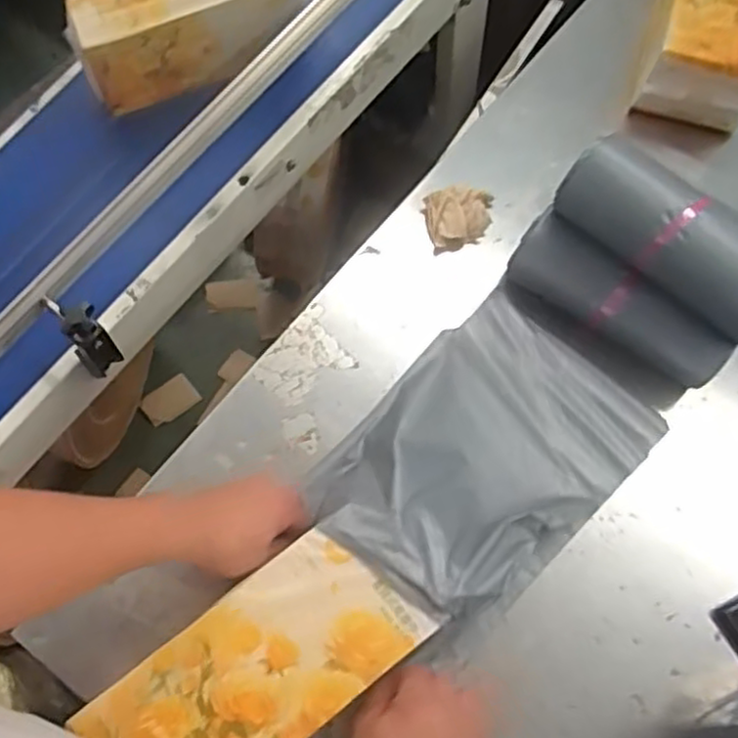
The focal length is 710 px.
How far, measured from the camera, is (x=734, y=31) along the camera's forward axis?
92.9cm

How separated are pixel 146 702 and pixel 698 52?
913 mm

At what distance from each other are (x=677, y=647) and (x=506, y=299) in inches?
15.40

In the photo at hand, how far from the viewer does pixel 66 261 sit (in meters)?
0.87

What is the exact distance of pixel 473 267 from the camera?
858 mm

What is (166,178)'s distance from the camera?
942mm

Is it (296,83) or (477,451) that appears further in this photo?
(296,83)

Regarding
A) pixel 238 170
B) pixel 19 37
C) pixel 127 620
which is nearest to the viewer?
pixel 127 620

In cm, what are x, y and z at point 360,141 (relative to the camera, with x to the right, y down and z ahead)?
(-3.3, -56.1, 187.1)

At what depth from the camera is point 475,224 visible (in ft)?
2.87

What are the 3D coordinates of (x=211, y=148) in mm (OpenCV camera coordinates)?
(-216, -293, 980)

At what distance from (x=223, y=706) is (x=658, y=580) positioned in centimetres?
44.2

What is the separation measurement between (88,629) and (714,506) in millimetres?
643

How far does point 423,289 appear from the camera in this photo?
2.770ft

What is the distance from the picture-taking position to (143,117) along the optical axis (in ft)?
3.52

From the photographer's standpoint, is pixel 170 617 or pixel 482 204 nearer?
pixel 170 617

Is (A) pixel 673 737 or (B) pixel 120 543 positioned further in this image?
(A) pixel 673 737

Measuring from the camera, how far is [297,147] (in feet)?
3.60

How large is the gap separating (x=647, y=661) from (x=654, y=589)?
6.9 cm

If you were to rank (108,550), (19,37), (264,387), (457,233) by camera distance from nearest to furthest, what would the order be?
(108,550) < (264,387) < (457,233) < (19,37)

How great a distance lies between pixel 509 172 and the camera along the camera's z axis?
92.8 cm

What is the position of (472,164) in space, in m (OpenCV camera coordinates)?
(0.121, -0.245, 0.925)

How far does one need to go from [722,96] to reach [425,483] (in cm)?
61.1
